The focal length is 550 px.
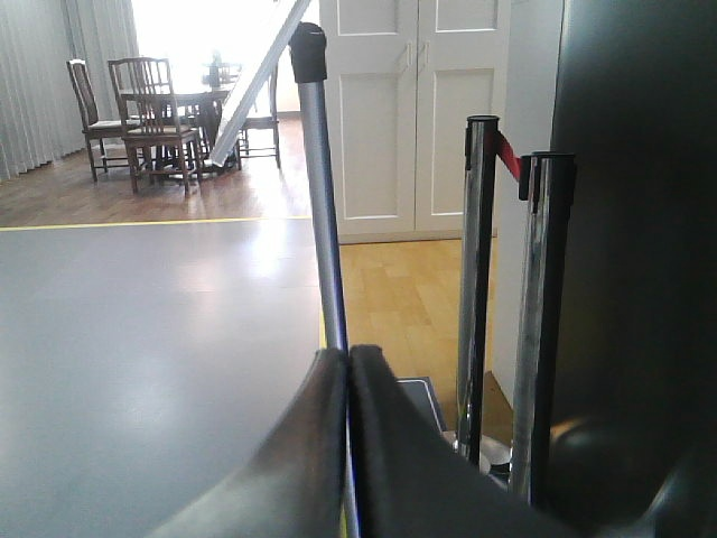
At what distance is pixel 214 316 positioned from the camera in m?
2.226

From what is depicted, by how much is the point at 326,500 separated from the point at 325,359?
4.5cm

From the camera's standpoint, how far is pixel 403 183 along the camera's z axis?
100.38 inches

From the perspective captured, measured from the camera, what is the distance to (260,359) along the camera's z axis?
1963mm

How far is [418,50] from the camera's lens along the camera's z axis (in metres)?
2.385

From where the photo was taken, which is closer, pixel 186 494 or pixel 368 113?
pixel 186 494

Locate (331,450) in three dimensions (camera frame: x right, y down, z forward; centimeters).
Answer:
(-0.2, 2.9, 7.8)

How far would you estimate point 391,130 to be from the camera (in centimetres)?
248.8

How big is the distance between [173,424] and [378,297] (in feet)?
2.901

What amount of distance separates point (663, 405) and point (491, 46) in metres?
1.945

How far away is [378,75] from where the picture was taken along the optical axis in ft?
7.937

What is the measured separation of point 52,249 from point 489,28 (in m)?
2.528

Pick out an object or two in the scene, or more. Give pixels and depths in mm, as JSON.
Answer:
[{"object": "grey floor", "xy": [145, 336], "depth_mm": 2088}, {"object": "dark panel", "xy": [639, 224], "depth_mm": 833}]

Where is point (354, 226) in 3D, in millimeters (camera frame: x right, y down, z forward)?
(57, -88, 2604)

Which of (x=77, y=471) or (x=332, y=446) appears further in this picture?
(x=77, y=471)

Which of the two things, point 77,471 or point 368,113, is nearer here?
point 77,471

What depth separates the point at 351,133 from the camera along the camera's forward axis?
2.488 metres

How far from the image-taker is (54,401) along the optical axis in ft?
5.791
